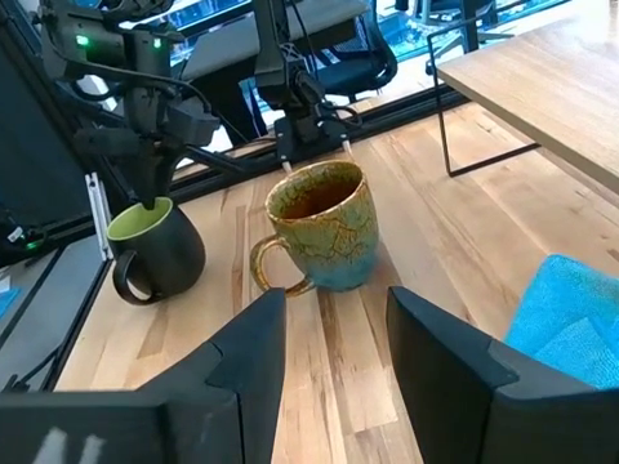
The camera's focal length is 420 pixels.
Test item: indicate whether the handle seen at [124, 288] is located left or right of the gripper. Left
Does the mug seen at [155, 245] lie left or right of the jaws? Left
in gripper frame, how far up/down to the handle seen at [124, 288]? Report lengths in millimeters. Down: 168 millimetres
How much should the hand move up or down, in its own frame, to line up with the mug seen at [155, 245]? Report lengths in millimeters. Down: 124 millimetres
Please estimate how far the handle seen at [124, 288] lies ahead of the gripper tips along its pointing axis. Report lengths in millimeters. 321 millimetres
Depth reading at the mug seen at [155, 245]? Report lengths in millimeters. 473 millimetres
